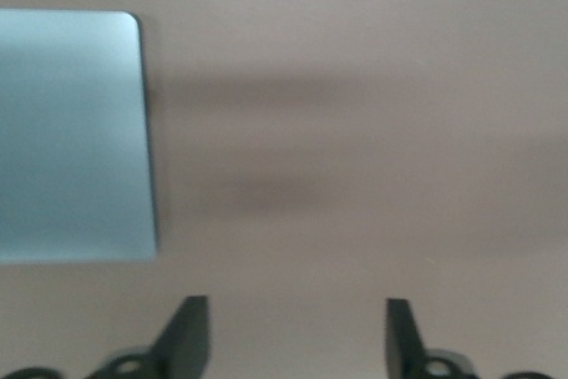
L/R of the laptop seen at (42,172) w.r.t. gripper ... left
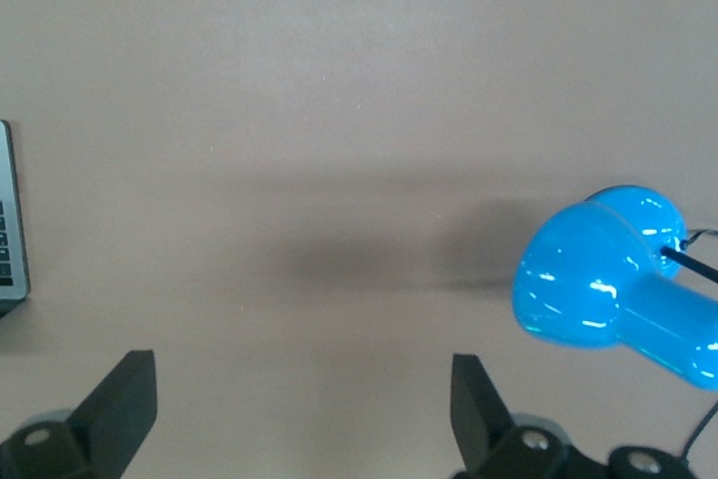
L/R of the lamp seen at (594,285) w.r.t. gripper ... right
